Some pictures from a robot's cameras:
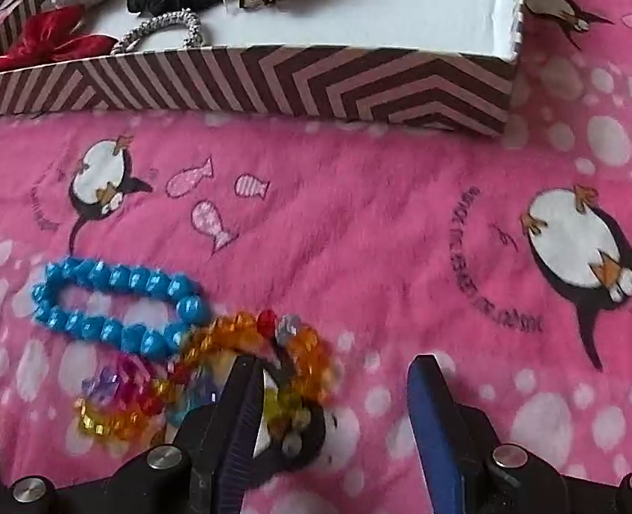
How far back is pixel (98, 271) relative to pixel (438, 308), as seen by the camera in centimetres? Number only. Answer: 2.5
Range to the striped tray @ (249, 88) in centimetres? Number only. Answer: 16.6
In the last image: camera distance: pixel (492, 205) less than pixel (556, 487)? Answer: no
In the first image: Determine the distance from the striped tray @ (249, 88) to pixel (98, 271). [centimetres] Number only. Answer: 8.8
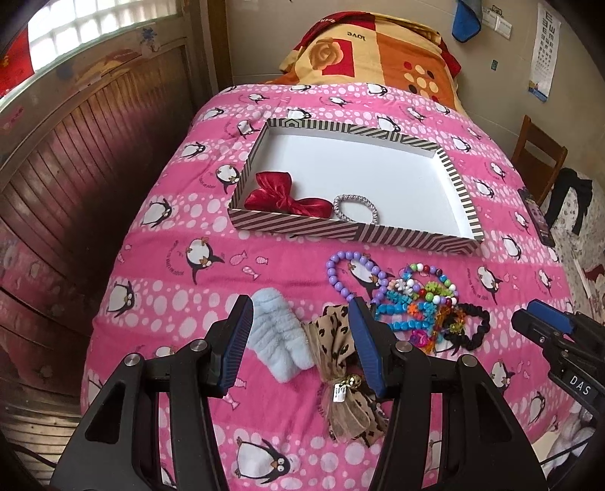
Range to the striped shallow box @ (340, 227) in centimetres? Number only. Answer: 25.1
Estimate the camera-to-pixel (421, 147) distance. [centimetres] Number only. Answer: 36.9
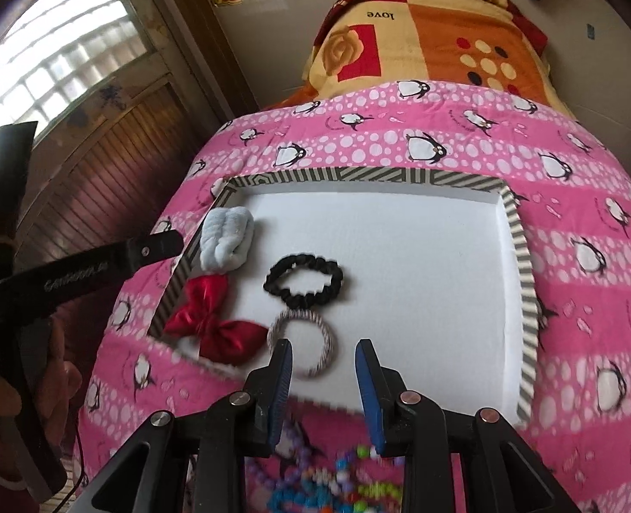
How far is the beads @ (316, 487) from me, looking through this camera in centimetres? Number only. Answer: 13.6
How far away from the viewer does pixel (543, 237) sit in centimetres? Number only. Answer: 20.2
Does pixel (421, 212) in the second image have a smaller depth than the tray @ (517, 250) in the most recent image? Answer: no
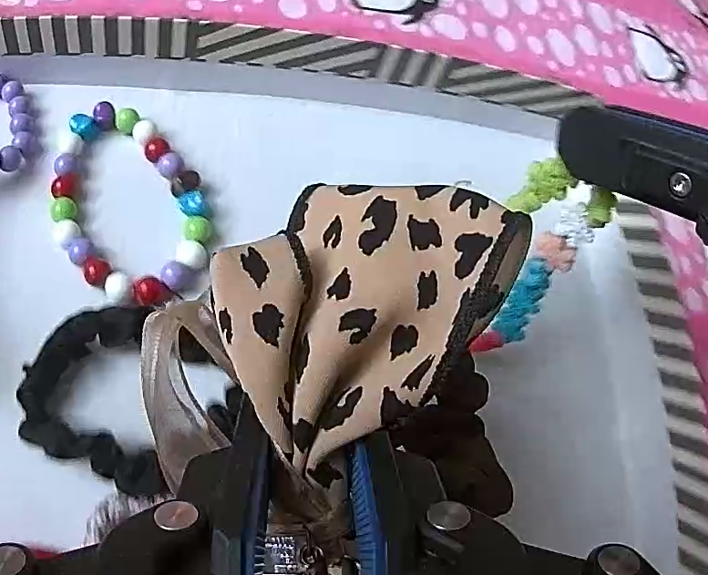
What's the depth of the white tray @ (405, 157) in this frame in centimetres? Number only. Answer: 22.6
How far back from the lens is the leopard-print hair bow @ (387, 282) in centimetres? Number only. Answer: 10.1
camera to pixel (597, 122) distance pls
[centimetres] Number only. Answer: 12.3
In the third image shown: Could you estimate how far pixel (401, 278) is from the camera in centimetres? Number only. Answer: 22.2
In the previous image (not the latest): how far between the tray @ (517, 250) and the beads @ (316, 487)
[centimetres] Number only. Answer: 24.9
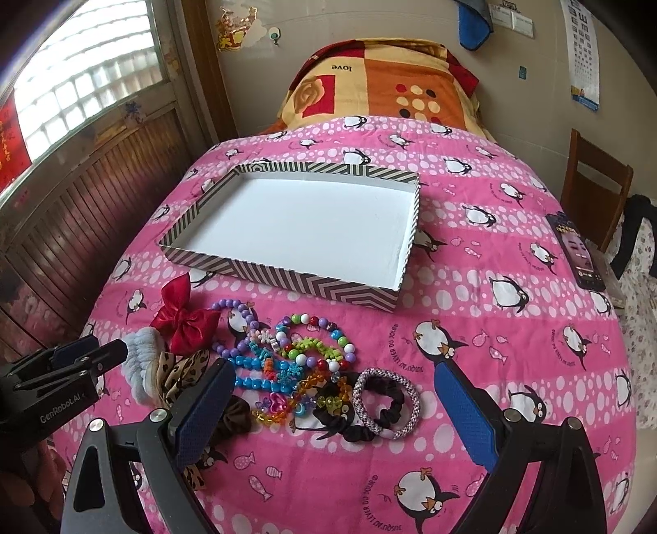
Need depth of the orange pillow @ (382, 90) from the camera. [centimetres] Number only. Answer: 48.3
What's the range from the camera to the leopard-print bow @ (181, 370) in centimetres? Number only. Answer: 18.8
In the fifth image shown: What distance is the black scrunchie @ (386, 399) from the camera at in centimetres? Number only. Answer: 19.4
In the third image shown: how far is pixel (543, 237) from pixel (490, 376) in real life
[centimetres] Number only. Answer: 16.4
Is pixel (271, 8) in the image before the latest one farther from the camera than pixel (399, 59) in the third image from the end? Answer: no
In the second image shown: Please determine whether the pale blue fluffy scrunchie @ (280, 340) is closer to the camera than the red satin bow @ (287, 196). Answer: yes
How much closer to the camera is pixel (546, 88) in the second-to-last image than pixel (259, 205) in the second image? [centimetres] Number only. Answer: 4.2
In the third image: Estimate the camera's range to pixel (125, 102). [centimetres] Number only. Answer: 37.8
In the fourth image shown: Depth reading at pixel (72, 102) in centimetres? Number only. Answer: 19.1
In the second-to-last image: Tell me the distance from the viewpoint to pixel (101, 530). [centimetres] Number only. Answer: 13.7
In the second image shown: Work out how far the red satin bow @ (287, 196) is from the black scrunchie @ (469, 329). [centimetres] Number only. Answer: 27.8
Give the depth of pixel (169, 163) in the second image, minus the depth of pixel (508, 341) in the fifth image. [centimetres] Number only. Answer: 14.1
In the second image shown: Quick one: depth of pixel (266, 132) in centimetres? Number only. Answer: 36.3
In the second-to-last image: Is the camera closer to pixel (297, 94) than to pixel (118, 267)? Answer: no
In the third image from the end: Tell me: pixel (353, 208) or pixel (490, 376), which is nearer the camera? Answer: pixel (490, 376)
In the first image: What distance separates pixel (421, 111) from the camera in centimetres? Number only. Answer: 15.2
